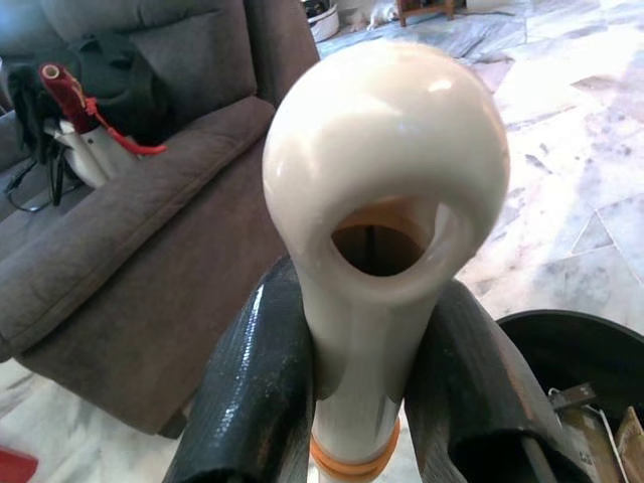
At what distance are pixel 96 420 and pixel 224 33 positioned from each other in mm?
1008

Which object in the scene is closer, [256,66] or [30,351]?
[30,351]

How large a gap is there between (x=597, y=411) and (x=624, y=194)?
63.8 centimetres

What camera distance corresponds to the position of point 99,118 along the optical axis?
0.748 m

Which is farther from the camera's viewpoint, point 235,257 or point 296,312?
point 235,257

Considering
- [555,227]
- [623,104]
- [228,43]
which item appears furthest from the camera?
[623,104]

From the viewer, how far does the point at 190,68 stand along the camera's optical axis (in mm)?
834

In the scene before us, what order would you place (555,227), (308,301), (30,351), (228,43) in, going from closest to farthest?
(308,301), (30,351), (228,43), (555,227)

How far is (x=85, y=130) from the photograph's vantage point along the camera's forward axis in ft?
2.768

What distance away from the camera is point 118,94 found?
0.807 m

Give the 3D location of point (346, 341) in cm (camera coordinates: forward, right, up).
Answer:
(6.4, 0.4, -1.6)

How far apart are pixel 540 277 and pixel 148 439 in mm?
1004

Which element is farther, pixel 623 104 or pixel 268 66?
pixel 623 104

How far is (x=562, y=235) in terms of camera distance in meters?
1.009

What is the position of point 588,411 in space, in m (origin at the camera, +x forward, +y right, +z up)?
(0.659, 0.427, -0.276)

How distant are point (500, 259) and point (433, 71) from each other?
1.053 m

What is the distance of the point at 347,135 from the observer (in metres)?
0.059

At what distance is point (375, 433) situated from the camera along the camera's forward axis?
0.093m

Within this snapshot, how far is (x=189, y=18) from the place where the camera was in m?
0.806

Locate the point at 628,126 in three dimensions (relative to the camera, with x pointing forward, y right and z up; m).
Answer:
(1.211, 0.904, 0.337)

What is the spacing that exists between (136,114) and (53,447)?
34.87 inches

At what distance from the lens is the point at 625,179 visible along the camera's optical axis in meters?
1.072

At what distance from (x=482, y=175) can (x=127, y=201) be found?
0.792 meters
